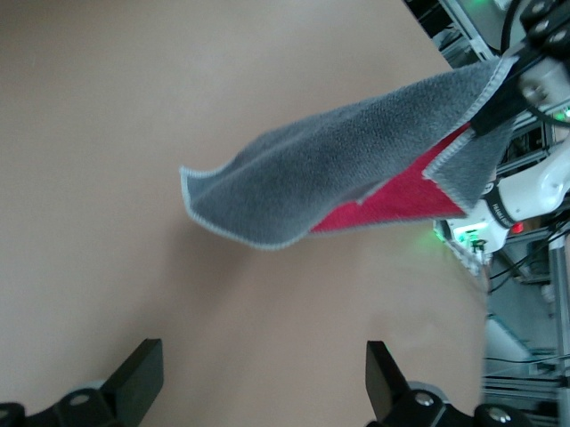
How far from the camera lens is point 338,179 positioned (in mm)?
263

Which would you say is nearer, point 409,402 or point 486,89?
point 409,402

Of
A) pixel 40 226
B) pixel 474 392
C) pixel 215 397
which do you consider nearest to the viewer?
pixel 40 226

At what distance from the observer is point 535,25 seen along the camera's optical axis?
28.1 centimetres

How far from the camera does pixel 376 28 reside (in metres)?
1.048

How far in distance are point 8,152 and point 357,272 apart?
1.838 ft

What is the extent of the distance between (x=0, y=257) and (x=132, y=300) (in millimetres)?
141

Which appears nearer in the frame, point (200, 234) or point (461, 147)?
point (461, 147)

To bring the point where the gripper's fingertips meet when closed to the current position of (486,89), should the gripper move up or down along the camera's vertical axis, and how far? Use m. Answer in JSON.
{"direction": "up", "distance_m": 0.146}

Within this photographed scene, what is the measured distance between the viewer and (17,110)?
0.408 m

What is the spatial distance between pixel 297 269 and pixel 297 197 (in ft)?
1.049

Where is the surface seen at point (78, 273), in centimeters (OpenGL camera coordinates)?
(-24.2, -6.5, -39.7)

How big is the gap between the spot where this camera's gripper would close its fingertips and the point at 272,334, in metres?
0.374

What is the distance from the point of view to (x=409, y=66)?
1107 millimetres

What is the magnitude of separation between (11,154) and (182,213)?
0.205 m

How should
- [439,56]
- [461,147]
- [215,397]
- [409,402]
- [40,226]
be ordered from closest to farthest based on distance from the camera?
[409,402] < [461,147] < [40,226] < [215,397] < [439,56]

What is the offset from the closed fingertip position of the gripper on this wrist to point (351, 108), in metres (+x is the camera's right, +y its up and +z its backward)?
(0.059, 0.146, -0.102)

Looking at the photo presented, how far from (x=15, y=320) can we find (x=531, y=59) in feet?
1.734

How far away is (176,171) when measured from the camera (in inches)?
19.92

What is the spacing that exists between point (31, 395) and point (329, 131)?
1.259 ft

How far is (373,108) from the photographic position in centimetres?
24.6

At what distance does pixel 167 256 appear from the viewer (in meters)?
0.463

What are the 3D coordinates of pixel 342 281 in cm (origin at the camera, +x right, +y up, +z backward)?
(10.0, -11.8, -63.4)

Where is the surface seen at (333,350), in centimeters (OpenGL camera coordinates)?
(7.7, -22.2, -57.6)

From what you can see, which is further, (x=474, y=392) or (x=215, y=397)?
(x=474, y=392)

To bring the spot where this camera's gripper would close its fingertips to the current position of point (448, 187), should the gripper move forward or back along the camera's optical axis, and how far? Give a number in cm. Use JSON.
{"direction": "forward", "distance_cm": 12.5}

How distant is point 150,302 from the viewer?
0.433m
